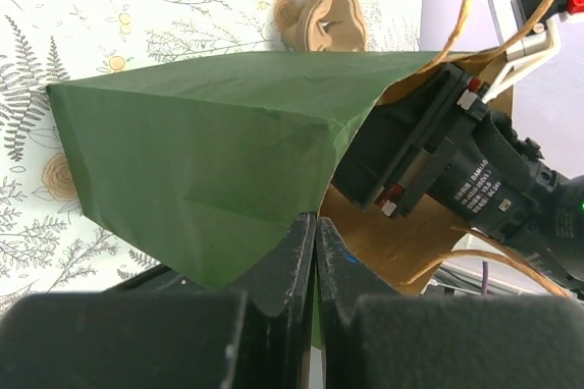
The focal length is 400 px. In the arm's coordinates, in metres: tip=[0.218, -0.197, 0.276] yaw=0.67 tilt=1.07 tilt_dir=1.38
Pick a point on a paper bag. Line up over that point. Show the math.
Paper bag: at (198, 157)
Spot straight below the gripper: (36, 142)
Gap right in the picture ≈ 0.017 m
Gap up in the picture ≈ 0.009 m (measured parallel to the ground, though from here the point appears below the landing spot)
Picture right, in the arm's axes = (cos(yaw), sin(yaw)) = (cos(0.67), sin(0.67)) = (0.784, 0.621)
Picture up, in the arm's axes = (-sin(yaw), cos(yaw)) = (-0.621, 0.784)
Move = gap right * picture right + gap up * picture up = 0.017 * (0.784, 0.621) + 0.009 * (-0.621, 0.784) = (0.008, 0.018) m
Target = tip + move = (0.218, -0.197) + (0.008, 0.018) = (0.226, -0.179) m
Length of the move = sqrt(0.008^2 + 0.018^2) = 0.01970 m
Lined up to begin with (within 0.02 m)? 0.01970 < 0.02, so yes
